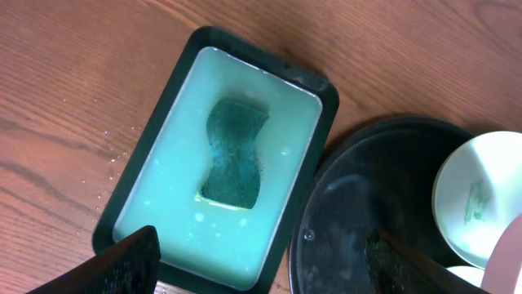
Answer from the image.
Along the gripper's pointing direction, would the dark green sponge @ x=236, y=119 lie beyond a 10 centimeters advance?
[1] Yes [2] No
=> 1
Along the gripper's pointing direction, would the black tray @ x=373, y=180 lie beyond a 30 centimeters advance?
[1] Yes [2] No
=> 2
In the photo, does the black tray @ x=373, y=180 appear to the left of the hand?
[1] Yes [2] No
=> 2
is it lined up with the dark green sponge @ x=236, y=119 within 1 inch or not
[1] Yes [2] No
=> 2
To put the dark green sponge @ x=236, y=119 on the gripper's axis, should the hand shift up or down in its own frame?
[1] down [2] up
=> 1
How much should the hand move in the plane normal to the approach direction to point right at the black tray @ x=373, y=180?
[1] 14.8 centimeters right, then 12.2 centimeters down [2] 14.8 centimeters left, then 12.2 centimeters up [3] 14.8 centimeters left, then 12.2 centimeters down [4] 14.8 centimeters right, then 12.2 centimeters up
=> 1
